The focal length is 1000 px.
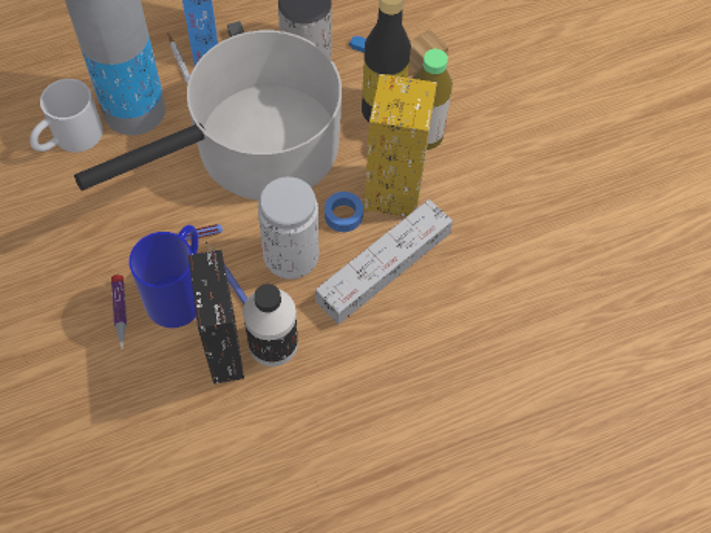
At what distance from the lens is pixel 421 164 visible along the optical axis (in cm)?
121.0

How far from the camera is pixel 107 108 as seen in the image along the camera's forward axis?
1.333 m

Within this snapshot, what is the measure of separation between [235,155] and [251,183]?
0.063 m

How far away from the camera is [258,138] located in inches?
54.10

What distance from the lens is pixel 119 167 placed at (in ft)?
3.921

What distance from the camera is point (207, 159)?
4.293ft

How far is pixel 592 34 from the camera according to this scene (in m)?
1.478

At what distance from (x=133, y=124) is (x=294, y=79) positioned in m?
0.232

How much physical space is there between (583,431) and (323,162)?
474 mm

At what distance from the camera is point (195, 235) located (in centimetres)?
123.0

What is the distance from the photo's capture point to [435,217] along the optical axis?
4.213 feet

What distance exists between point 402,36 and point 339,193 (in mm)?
221

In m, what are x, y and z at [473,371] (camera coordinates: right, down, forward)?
(0.145, 0.129, 1.227)

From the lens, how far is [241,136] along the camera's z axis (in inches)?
54.12

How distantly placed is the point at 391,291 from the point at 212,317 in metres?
0.289

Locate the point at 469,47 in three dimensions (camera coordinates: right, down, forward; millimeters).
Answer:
(167, -323, 1462)

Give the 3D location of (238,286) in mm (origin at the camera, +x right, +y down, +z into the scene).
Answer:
(-148, 26, 1264)
